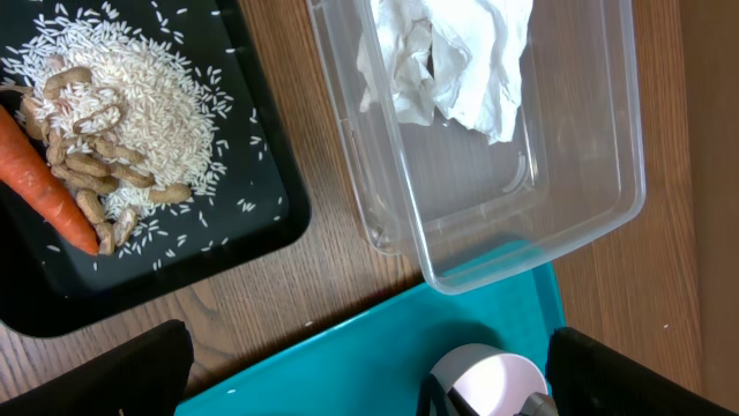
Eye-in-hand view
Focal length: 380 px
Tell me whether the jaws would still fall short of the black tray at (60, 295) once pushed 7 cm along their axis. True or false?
true

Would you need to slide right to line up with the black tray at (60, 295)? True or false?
false

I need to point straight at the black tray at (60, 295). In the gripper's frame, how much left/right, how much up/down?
left 20.7 cm, down 8.9 cm

